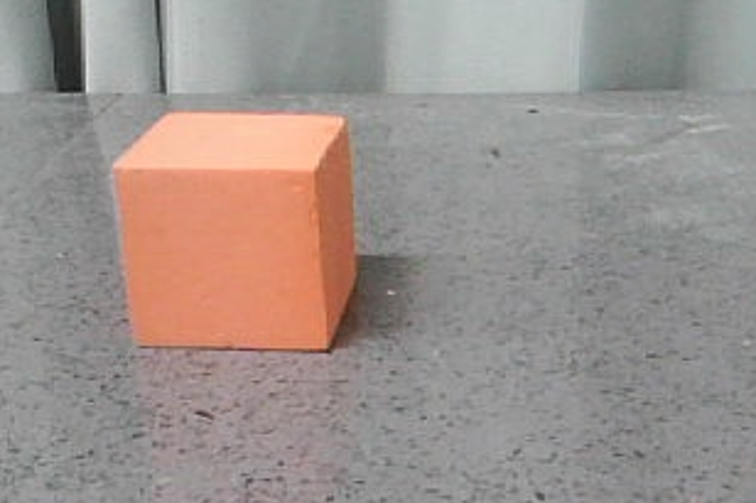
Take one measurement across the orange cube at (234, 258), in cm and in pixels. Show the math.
Actual span ~ 7.8 cm
Endpoints: (234, 114), (234, 347)
Span in the image = 347 - 114 = 233 px
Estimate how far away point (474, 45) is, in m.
0.667
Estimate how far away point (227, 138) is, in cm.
37.8
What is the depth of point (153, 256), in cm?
36.5
